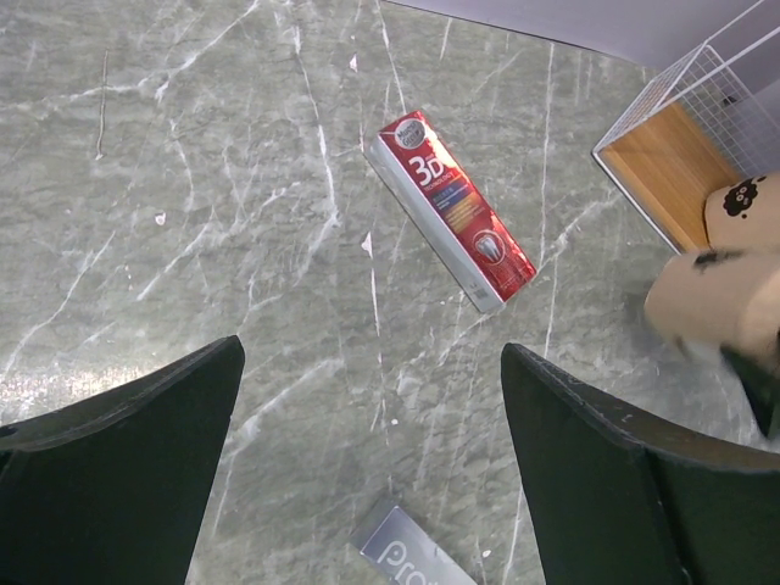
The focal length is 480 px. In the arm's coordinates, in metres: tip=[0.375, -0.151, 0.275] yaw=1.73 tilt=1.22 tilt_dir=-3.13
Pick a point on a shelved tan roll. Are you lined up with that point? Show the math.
Shelved tan roll: pixel (713, 299)
Spot straight below the gripper: (257, 409)
Gap right in the image ≈ 0.351 m
Gap up in the image ≈ 0.096 m
Image right, in the arm's axes = (cos(yaw), sin(yaw)) = (cos(1.73), sin(1.73)) = (-0.159, 0.987)
Image up, in the arm's axes = (-sin(yaw), cos(yaw)) = (-0.987, -0.159)
Move = gap right * image right + gap up * image up = 0.351 * (-0.159, 0.987) + 0.096 * (-0.987, -0.159) = (-0.151, 0.331) m
New position = tip + move = (0.375, -0.151) + (-0.151, 0.331) = (0.224, 0.180) m
Distance to move = sqrt((-0.151)^2 + 0.331^2) = 0.364 m
Lined up (within 0.02 m)? 0.364 >= 0.02, so no
